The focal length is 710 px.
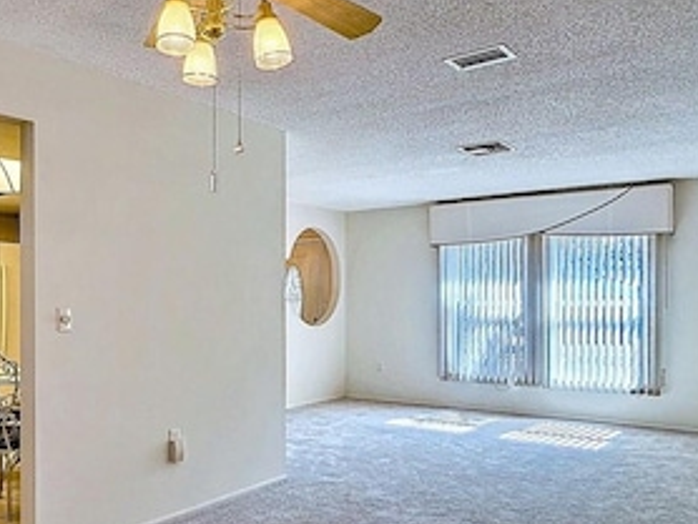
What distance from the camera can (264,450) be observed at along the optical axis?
181 inches

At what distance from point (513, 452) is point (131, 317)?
347 centimetres

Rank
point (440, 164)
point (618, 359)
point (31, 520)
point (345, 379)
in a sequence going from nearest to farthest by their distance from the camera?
point (31, 520) → point (440, 164) → point (618, 359) → point (345, 379)

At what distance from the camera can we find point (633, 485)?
4.87m

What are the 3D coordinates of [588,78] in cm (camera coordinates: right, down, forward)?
(121, -93, 391)

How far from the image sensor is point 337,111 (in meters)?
4.40

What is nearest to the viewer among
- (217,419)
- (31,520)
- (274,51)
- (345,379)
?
(274,51)

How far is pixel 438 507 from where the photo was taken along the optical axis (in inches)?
167

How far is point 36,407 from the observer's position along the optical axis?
10.4 ft

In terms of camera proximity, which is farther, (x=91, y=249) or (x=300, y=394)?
(x=300, y=394)

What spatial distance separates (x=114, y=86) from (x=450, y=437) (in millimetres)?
4260

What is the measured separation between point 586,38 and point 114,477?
3.07m

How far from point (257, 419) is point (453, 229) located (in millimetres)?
4216

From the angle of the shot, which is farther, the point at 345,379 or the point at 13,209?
the point at 345,379

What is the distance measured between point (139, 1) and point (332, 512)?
2.90m

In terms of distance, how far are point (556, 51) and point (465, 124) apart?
1353 mm

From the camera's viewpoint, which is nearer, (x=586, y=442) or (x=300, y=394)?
(x=586, y=442)

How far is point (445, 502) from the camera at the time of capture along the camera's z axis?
4356mm

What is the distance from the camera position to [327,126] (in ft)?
15.6

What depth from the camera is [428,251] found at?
27.7 ft

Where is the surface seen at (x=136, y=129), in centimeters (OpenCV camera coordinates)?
(-116, -70, 378)

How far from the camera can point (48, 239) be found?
3.26 m

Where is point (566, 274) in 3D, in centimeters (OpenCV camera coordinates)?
(215, 16, 754)
